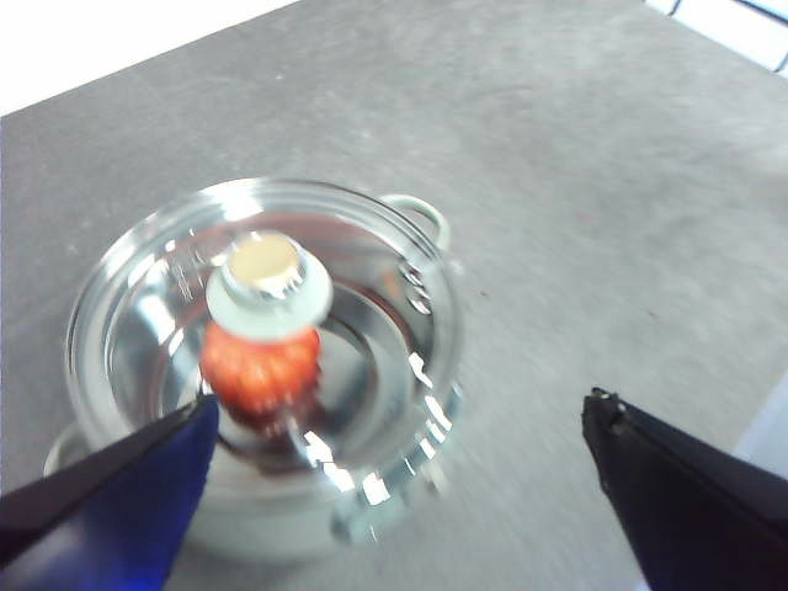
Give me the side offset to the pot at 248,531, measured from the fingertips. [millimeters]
left: 93
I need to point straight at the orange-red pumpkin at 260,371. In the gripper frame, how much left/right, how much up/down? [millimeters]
left: 96, then down: 107
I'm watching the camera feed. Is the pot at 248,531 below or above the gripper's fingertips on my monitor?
below
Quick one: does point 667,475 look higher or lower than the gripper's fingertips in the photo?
lower
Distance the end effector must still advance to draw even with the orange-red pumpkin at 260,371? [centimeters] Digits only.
22.0
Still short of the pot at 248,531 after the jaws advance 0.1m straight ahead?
yes
